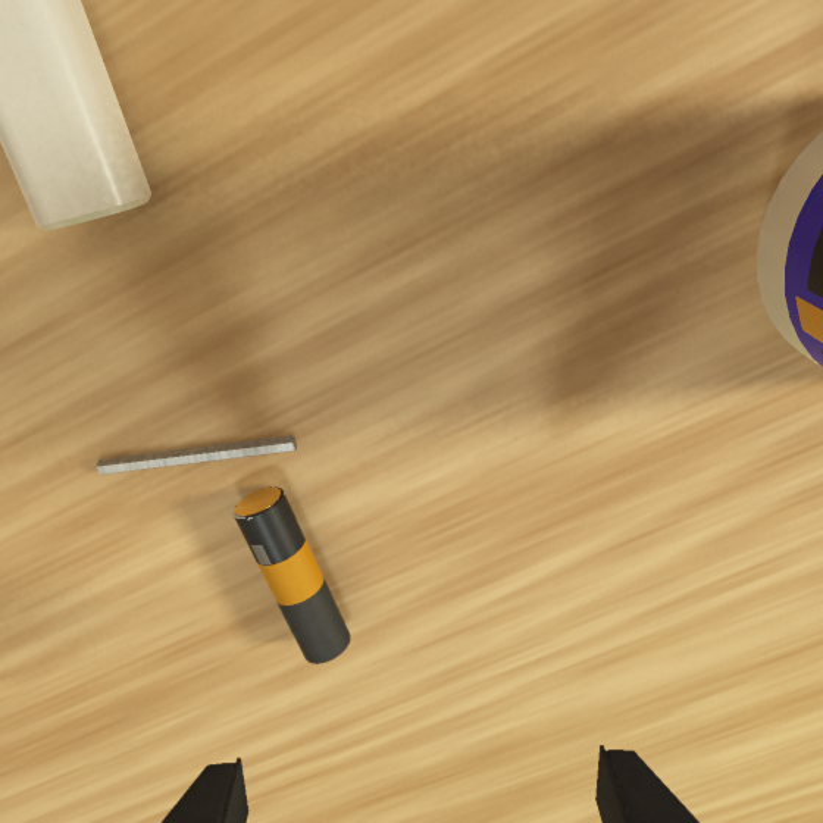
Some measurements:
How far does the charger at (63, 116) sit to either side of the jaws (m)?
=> 0.069 meters left
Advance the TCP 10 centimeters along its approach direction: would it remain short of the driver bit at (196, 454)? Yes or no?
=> No
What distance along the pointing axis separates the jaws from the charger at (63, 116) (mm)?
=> ~57 millimeters
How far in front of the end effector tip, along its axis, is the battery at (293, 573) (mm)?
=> ~66 millimeters
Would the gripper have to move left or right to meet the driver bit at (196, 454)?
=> Left
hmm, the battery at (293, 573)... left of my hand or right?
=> Left
